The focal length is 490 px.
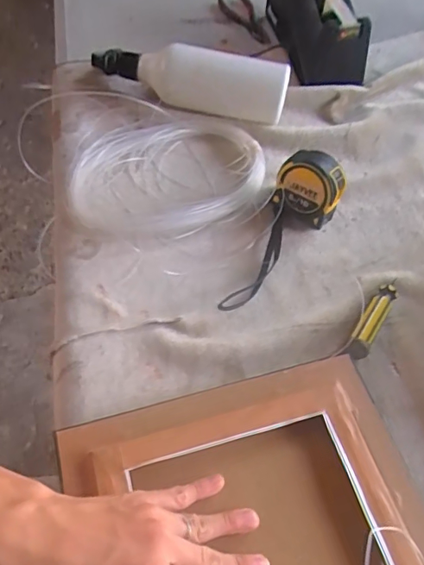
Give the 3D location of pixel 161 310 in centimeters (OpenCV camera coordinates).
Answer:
(-4.6, 2.6, 45.2)

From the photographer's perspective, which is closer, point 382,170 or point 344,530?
point 344,530

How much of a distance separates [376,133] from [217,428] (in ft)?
1.379

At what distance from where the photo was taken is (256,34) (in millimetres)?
705

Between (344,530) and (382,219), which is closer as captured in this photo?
(344,530)

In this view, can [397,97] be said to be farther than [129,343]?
Yes

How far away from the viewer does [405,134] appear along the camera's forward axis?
60.6 centimetres

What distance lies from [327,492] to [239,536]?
0.073m

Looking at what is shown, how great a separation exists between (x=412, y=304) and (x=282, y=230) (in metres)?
0.144

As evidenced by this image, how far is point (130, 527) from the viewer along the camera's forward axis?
0.284m

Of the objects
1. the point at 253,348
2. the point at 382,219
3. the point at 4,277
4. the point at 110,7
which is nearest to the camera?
the point at 253,348

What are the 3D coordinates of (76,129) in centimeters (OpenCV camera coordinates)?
(-15.7, -17.7, 58.1)

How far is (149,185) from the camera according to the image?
1.767 ft

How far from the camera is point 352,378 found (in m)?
0.400

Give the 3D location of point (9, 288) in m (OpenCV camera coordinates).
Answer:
(-0.557, 0.018, 1.356)

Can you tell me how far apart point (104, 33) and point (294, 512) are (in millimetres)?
700

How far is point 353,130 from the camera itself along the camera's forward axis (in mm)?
591

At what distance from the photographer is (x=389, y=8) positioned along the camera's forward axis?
29.51 inches

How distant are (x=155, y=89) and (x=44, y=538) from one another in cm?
50.6

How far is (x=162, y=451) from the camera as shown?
1.164 feet

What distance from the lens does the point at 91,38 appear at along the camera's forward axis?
75.2 cm

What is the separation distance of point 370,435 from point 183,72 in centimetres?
44.1

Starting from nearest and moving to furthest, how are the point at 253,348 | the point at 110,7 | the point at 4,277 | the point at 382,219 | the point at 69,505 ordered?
the point at 69,505 < the point at 253,348 < the point at 382,219 < the point at 110,7 < the point at 4,277
